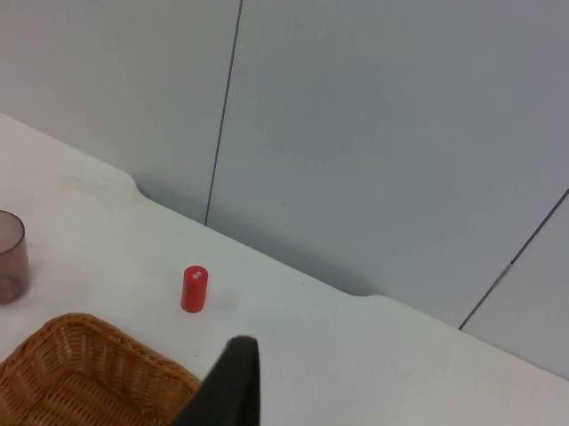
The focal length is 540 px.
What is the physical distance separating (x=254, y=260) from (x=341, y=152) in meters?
0.239

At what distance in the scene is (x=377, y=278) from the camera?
0.730 metres

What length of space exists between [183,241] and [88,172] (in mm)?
198

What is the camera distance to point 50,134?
2.730ft

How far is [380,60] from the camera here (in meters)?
0.536

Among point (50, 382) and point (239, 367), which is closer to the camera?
point (239, 367)

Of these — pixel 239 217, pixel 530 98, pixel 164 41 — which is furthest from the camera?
pixel 239 217

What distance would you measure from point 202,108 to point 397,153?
0.247 meters

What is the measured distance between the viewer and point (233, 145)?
0.683m

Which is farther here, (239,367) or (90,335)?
(90,335)

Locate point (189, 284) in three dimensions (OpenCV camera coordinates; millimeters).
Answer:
(-111, 66, 641)

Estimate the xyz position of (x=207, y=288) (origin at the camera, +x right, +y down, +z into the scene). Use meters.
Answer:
(-0.102, 0.082, 0.730)

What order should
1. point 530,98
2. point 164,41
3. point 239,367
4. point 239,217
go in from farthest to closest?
point 239,217 → point 164,41 → point 530,98 → point 239,367

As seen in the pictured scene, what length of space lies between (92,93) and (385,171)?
1.339 feet

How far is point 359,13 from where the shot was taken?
517 millimetres

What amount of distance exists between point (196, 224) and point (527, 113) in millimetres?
478

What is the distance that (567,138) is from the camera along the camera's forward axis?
51.1 centimetres

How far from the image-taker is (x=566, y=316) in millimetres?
643

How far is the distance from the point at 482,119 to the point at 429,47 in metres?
0.088

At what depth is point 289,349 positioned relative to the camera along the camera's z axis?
0.688 meters

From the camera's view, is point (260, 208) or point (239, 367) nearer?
point (239, 367)

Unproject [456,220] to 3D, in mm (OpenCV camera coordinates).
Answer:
(197, -9, 619)

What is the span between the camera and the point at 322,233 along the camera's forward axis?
2.357 ft
